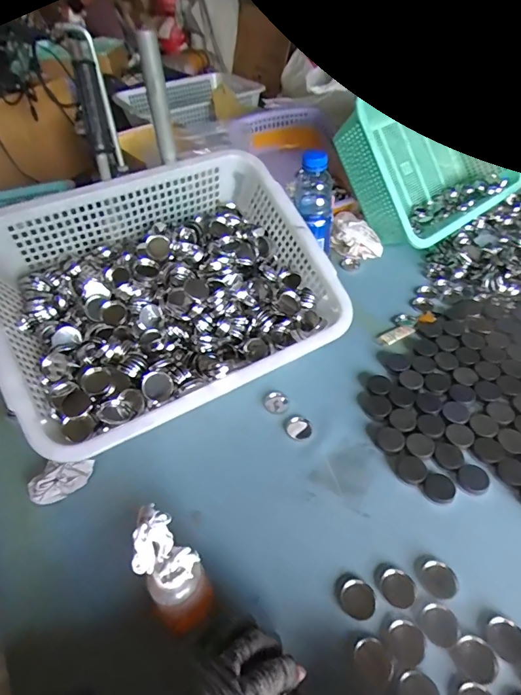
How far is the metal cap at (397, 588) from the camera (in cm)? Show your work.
Edge pixels: (397, 568), (397, 608)
Actual span ~ 3.9 cm
Span in pixels = 608 - 568 = 40 px
Focal length ~ 420 px
Distance = focal length * actual span / span in pixels = 420 * 3.9 / 40 = 41.0 cm
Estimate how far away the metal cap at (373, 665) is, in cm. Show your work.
Edge pixels: (361, 639), (385, 686)
Actual span ~ 4.7 cm
Span in pixels = sqrt((385 - 361)**2 + (686 - 639)**2) = 53 px
Distance = focal length * actual span / span in pixels = 420 * 4.7 / 53 = 37.2 cm
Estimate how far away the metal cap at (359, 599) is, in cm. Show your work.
Edge pixels: (357, 578), (357, 620)
Actual span ~ 4.1 cm
Span in pixels = 620 - 578 = 42 px
Distance = focal length * actual span / span in pixels = 420 * 4.1 / 42 = 41.0 cm
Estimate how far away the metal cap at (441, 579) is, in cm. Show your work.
Edge pixels: (438, 560), (438, 599)
Actual span ~ 3.8 cm
Span in pixels = 599 - 560 = 39 px
Distance = focal length * actual span / span in pixels = 420 * 3.8 / 39 = 40.9 cm
